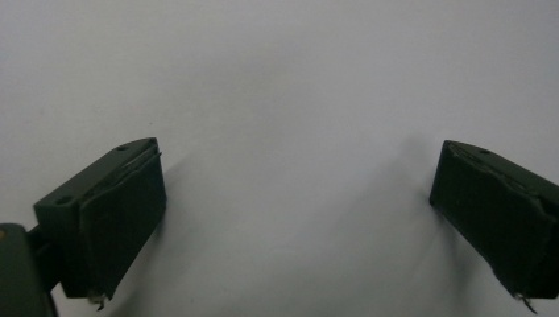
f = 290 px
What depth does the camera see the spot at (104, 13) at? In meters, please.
0.130
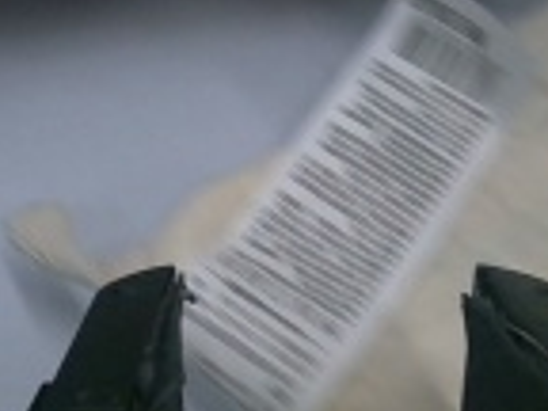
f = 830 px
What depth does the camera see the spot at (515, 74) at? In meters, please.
0.173
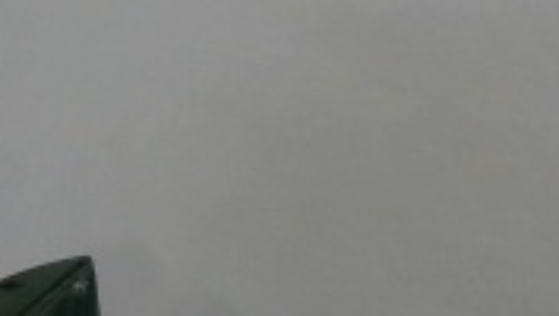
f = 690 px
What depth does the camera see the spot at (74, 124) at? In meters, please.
0.136
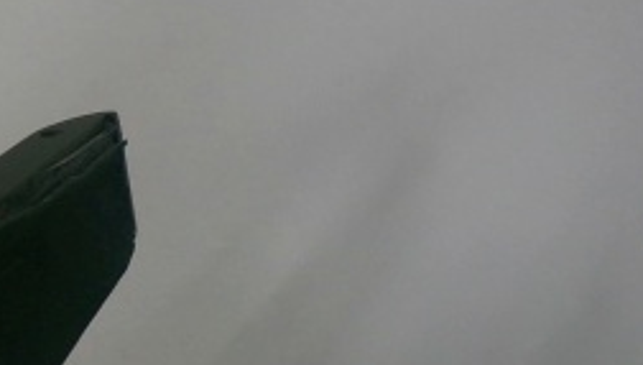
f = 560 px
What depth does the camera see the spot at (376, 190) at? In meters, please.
0.192
